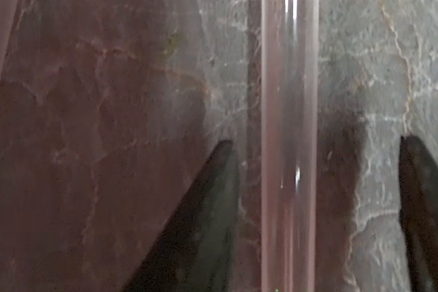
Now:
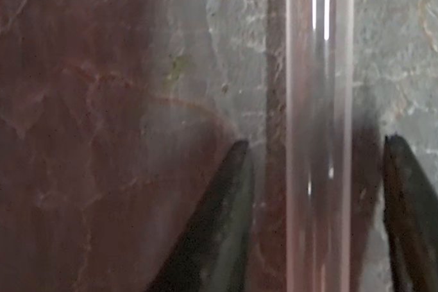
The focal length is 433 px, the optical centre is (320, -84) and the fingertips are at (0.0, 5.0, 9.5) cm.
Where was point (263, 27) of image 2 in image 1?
[245, 9]
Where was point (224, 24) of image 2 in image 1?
[212, 6]
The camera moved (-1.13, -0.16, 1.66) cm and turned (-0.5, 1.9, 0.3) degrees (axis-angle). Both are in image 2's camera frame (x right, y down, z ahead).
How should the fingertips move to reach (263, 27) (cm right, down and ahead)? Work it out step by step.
Same point in image 1: (245, 9)
Lens distortion: small
With the camera's turn undone = (245, 9) rotated by (0.5, -1.9, -0.3) degrees = (231, 6)
Disparity in x = 231 - 263 = -32 px
Pixels from centre = 231 - 320 = -89 px
Depth = (focal length · move right - pixels from centre · move ahead) / disparity = (433 · (-1.13) - (-89) · 1.66) / (-32) = (-489.29 - (-147.74)) / (-32) = -341.55 / (-32) = 10.7 cm
Right of the camera = (x - centre x) · depth / focal length = (263 - 320) · 10.7 / 433 = -1.4 cm
Down from the camera = (y - centre y) · depth / focal length = (27 - (-84)) · 10.7 / 433 = 2.7 cm
Offset = (right, down, depth) - fingertips = (-1.4, 2.7, 10.7) - (0.0, 5.0, 9.5) = (-1.4, -2.3, 1.2) cm
If I closed now, would that point be between the fingertips? no
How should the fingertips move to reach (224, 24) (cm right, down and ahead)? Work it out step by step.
Same point in image 1: (212, 6)
Lens distortion: small
With the camera's turn undone = (212, 6) rotated by (0.5, -1.9, -0.3) degrees = (197, 3)
Disparity in x = 197 - 224 = -27 px
Pixels from centre = 197 - 320 = -123 px
Depth = (focal length · move right - pixels from centre · move ahead) / disparity = (433 · (-1.13) - (-123) · 1.66) / (-27) = (-489.29 - (-204.18)) / (-27) = -285.11 / (-27) = 10.6 cm
Right of the camera ≈ -2.4 cm
Down from the camera ≈ 2.5 cm
Offset = (right, down, depth) - fingertips = (-2.4, 2.5, 10.6) - (0.0, 5.0, 9.5) = (-2.4, -2.5, 1.1) cm
If I closed now, would that point be between the fingertips? no
